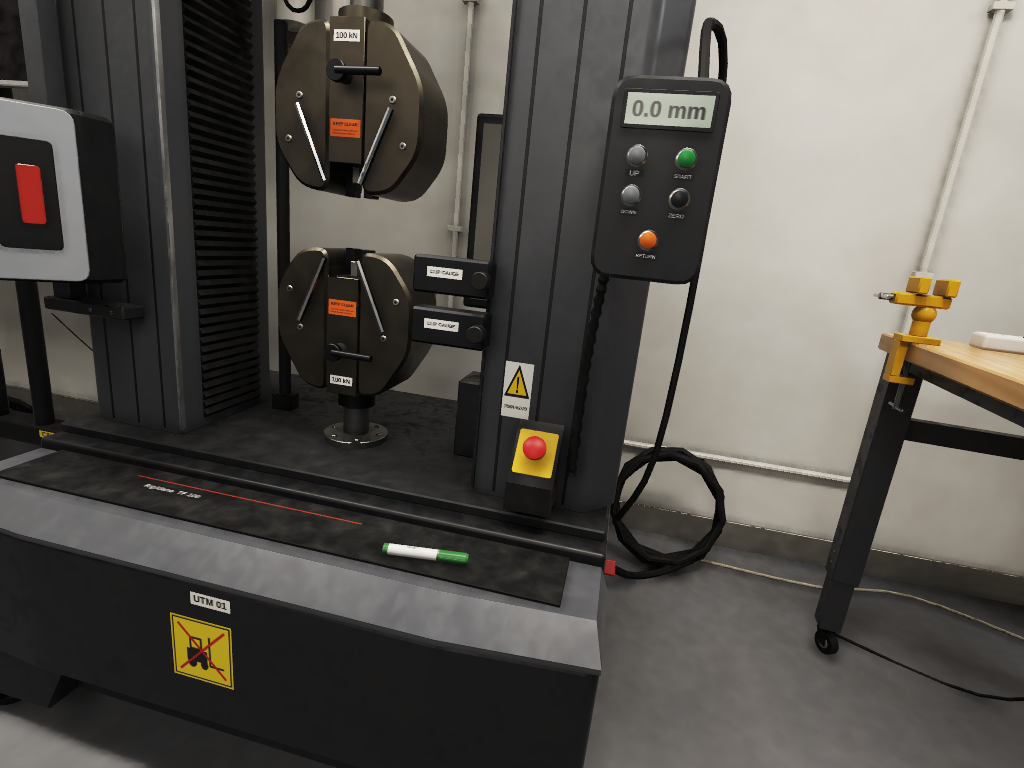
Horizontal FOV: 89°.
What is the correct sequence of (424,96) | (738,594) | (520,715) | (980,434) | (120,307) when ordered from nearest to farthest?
(520,715) → (424,96) → (120,307) → (980,434) → (738,594)

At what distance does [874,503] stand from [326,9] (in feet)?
7.325

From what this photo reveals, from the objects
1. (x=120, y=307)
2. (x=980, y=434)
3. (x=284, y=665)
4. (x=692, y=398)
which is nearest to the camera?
(x=284, y=665)

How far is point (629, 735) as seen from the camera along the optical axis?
1.109 m

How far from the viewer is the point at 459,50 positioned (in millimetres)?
1716

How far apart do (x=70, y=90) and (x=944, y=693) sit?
2.344 meters

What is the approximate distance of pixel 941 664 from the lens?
1414 millimetres

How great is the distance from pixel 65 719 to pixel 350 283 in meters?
1.013

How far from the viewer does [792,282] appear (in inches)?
65.35

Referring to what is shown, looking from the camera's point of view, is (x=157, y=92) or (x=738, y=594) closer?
(x=157, y=92)

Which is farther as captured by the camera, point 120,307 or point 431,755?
point 120,307

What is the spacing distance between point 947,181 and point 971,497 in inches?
39.12

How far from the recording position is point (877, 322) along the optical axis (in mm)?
1634

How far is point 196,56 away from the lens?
99.9 centimetres

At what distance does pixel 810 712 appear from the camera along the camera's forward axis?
121.5cm

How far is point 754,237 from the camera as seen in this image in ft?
5.426

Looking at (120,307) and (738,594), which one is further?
(738,594)

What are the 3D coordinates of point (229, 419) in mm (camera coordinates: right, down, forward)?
(-655, 82, 1215)

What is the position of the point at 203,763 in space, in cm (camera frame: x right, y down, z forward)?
(-56.8, 69.8, 96.4)

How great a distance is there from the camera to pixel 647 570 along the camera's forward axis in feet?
5.588

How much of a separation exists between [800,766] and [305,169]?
5.090ft

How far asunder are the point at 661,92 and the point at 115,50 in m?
0.967

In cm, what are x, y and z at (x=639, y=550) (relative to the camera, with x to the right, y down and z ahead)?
(41.0, 53.6, 168.6)
